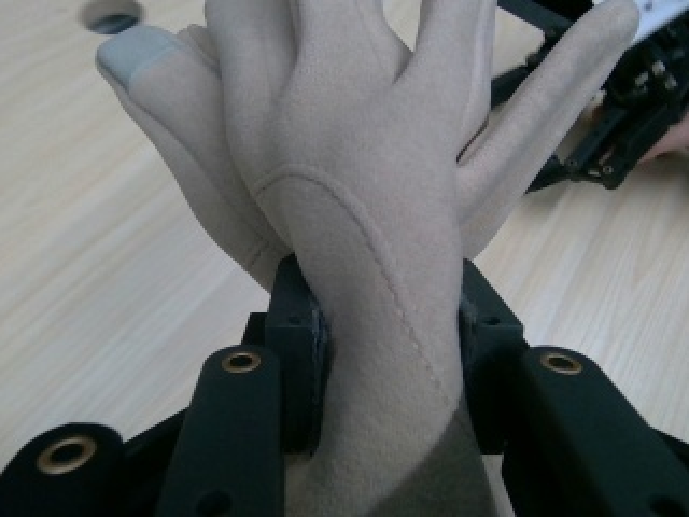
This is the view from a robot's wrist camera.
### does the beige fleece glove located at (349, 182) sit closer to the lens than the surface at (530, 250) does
Yes.

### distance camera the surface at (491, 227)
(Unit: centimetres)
13.0

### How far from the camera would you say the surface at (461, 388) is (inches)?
3.2

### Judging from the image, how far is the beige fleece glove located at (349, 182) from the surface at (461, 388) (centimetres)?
4.1

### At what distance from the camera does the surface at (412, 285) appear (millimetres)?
83

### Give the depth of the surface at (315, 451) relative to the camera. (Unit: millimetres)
82

